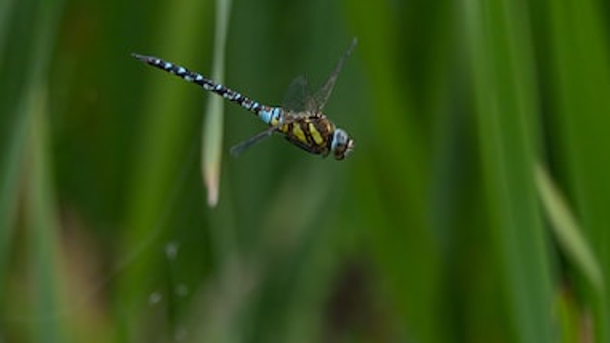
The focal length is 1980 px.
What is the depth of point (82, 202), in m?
0.605
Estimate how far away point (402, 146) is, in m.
0.570
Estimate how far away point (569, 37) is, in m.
0.492
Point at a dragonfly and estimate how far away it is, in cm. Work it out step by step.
Position in the image: (285, 117)
Opposite edges: (132, 55), (353, 140)
Size in the image = sqrt((353 - 132)**2 + (140 - 55)**2) = 237 px
Real size ~ 6.1 cm
Distance = focal length * real size / size in the image = 1980 * 6.1 / 237 = 51.0 cm
